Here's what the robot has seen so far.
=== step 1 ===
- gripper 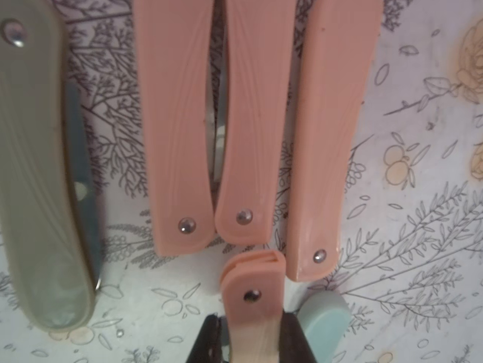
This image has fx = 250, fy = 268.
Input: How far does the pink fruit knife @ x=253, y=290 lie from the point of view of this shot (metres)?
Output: 0.084 meters.
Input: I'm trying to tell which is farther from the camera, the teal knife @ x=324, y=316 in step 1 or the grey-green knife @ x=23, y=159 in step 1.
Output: The teal knife.
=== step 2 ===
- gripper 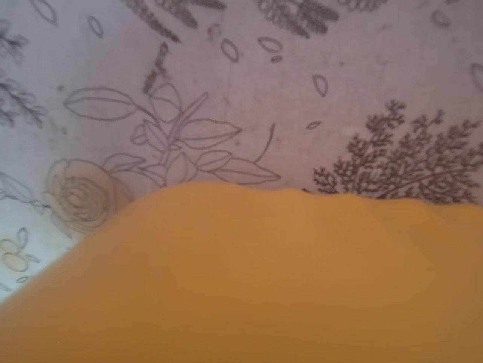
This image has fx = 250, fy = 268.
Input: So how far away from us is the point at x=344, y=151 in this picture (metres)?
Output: 0.071 meters.
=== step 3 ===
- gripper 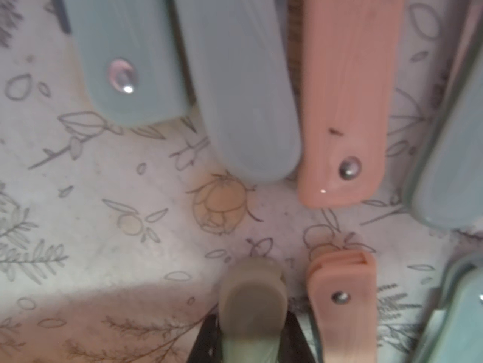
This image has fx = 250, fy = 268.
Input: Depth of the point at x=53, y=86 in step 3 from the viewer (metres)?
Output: 0.065 meters.
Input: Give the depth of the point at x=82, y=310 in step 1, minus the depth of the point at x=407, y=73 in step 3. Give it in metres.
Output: 0.028 meters.
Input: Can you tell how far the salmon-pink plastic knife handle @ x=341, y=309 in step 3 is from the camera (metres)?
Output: 0.083 meters.
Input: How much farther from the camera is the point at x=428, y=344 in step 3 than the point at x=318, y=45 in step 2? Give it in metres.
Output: 0.025 meters.
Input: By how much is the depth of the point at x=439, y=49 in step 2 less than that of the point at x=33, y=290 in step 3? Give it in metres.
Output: 0.028 meters.
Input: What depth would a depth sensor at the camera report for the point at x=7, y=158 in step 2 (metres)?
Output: 0.081 meters.
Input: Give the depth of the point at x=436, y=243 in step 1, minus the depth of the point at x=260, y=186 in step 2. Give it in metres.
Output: 0.040 meters.
